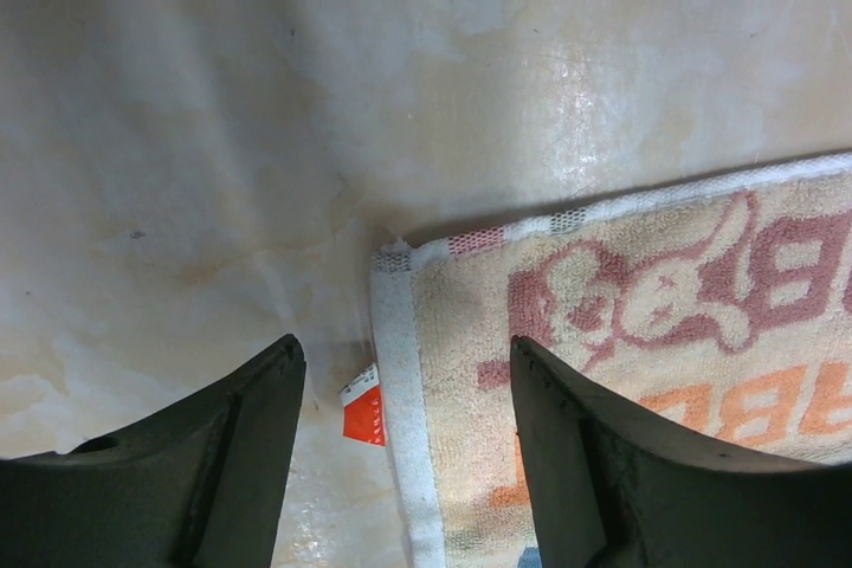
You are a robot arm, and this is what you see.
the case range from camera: No case in this image.
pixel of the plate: Not in this picture.
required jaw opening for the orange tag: 13 millimetres.
